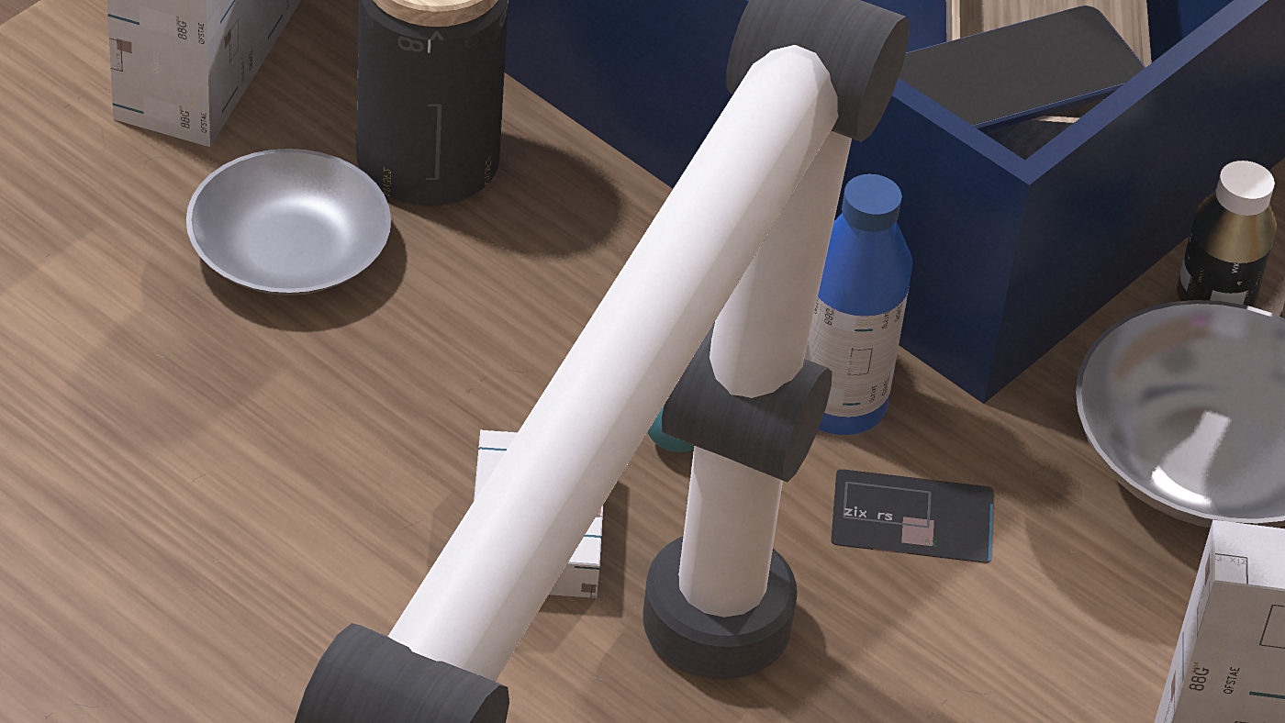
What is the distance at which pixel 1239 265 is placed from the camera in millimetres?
1974

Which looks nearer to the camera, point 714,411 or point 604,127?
point 714,411

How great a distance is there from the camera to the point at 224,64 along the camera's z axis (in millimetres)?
2049

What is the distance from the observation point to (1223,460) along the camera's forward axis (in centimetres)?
195.0

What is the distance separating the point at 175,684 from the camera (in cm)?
180.0

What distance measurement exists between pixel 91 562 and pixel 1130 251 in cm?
61.2

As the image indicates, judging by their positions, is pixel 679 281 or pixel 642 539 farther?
pixel 642 539

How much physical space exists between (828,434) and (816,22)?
42.0 centimetres

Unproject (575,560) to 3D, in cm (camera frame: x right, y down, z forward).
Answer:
(-3.4, 10.3, 183.8)

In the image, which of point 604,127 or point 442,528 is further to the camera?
point 604,127

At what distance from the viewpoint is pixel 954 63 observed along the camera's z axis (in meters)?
2.08

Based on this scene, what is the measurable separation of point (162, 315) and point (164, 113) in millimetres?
146

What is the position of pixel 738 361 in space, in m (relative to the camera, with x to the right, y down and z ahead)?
(0.046, 0.000, 1.684)

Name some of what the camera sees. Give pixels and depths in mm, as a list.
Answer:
- bowl (1191, 410): 1974 mm

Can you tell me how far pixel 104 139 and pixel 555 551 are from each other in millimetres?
738

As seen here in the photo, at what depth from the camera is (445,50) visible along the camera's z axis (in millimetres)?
1953

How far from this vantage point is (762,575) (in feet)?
5.90

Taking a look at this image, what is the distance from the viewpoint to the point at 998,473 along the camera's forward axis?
193.7 cm
